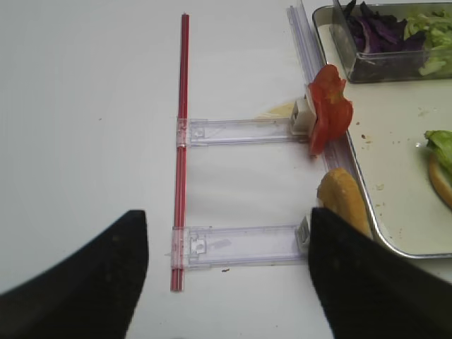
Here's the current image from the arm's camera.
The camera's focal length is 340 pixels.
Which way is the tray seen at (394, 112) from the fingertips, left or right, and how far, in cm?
right: 20.4
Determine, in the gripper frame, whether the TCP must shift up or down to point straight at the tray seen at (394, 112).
down
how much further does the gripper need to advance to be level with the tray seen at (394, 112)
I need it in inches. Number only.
12.0
